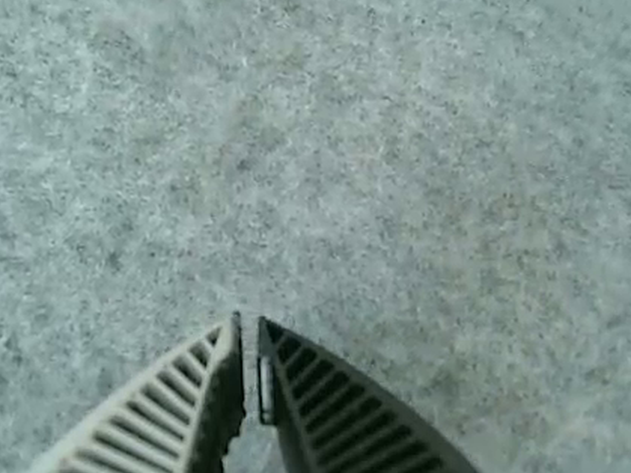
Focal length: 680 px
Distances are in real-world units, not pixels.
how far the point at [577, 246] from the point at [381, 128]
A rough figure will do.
About 3 inches

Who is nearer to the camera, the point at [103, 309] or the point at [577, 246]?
The point at [103, 309]

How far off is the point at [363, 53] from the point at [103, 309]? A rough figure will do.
About 4 inches

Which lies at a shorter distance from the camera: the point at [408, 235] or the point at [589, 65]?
The point at [408, 235]

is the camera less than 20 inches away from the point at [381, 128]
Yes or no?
Yes

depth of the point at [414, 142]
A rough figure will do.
About 8 inches

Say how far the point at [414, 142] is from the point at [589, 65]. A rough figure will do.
About 3 inches

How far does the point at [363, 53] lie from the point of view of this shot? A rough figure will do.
About 8 inches

